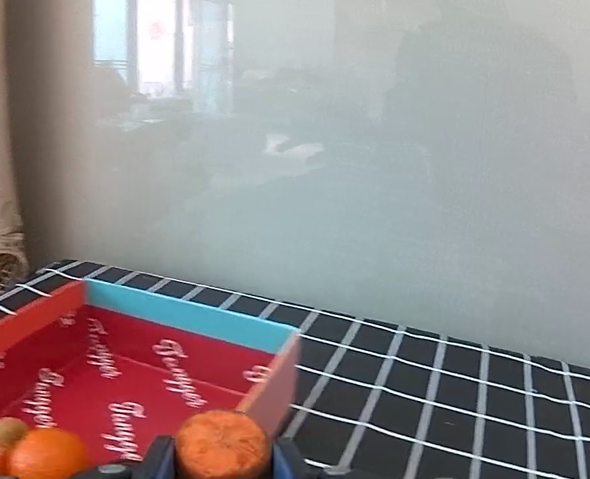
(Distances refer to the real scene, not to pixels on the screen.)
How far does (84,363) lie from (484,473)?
11.15 inches

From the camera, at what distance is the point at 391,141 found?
450 millimetres

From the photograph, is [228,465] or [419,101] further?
[419,101]

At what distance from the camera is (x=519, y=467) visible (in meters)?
0.271

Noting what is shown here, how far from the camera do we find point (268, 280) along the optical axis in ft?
1.714

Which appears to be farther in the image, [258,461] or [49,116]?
[49,116]

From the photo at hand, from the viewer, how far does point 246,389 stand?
0.318 meters

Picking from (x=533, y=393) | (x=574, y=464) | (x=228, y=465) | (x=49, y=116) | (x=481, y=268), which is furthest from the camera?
(x=49, y=116)

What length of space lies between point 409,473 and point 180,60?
1.427 feet

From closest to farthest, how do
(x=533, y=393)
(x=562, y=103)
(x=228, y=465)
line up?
(x=228, y=465) < (x=533, y=393) < (x=562, y=103)

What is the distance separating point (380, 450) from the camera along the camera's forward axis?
282mm

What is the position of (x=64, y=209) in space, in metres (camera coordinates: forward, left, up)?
(0.593, 0.288, 0.046)

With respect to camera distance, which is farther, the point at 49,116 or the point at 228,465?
the point at 49,116

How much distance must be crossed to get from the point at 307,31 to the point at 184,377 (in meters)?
0.325

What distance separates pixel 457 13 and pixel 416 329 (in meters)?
0.285

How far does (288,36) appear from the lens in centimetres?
45.5

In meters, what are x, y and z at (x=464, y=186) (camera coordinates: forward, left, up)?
(0.436, -0.151, 0.051)

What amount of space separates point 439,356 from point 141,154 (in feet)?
1.216

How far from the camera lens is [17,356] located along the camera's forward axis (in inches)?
11.15

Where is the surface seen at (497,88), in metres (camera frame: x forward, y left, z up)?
(0.406, -0.178, 0.137)

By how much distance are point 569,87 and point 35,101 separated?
591 mm

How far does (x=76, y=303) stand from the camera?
0.335 metres

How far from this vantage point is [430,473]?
265 mm
